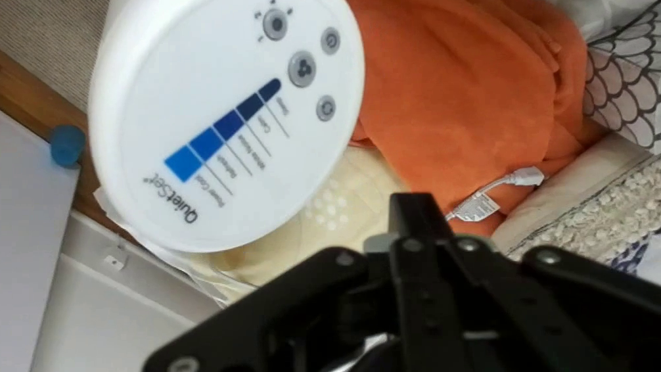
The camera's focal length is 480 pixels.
Question: which one is more distant the blue graded bar at x=223, y=130 or point x=356, y=139
Answer: Point x=356, y=139

Question: Camera-to-point x=219, y=362 range? Give it in cm.
Answer: Around 8.7 centimeters

Question: please estimate depth for point x=550, y=369
Give it in cm.
Answer: Around 7.9 centimeters

Question: What's the z-distance of the largest at x=301, y=68 from the camera? Give it in cm.
Answer: Around 21.6 centimeters

Question: How far is the largest at x=301, y=68 located from the blue graded bar at x=223, y=130? Give it in cm.
Answer: Around 4.7 centimeters

Question: At what distance from the camera does point x=52, y=83 appear? Give it in cm.
Answer: Around 107.4 centimeters

Question: Tell me how far into the scene point x=117, y=340 sits, measured from the camera. Give it in cm.
Answer: Around 111.3 centimeters

Question: For this image, determine the depth of point x=7, y=6. Give it in cm.
Answer: Around 96.4 centimeters

